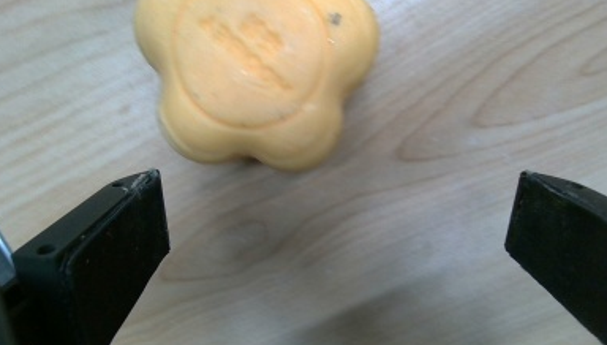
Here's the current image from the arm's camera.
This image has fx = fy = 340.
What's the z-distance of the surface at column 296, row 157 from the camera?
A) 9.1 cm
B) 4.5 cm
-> A
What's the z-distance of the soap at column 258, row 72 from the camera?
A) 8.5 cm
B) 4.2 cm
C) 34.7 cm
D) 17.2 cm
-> A
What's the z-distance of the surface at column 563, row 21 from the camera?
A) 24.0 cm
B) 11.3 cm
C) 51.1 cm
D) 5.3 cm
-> B
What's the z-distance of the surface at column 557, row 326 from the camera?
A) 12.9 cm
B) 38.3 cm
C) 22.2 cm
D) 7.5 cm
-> A
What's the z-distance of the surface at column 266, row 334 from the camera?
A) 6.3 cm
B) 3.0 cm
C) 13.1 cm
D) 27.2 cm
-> C
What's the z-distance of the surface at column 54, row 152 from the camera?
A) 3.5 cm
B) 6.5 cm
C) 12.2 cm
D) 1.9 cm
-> C
